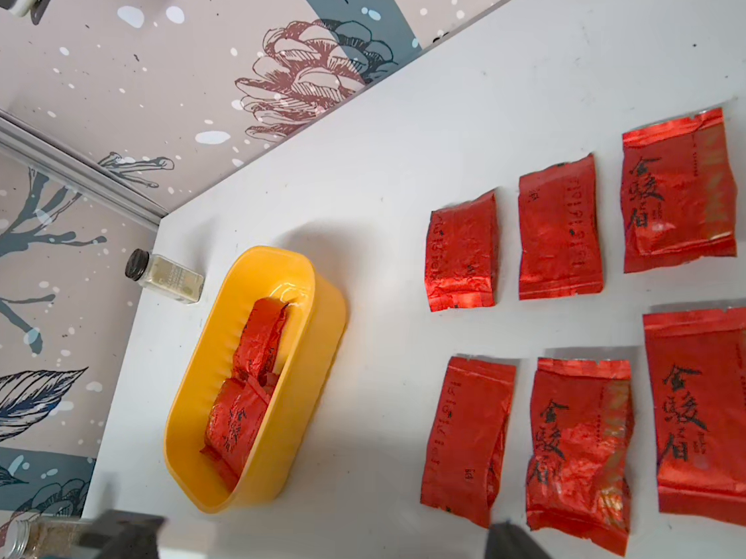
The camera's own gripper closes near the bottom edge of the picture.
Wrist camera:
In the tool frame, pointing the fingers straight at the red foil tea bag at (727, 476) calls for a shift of 20.5 cm right and 9.0 cm down.
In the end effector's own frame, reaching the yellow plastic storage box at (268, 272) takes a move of 5.9 cm left, 12.3 cm down and 40.7 cm forward.
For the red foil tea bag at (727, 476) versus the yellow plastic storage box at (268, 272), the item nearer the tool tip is the red foil tea bag.
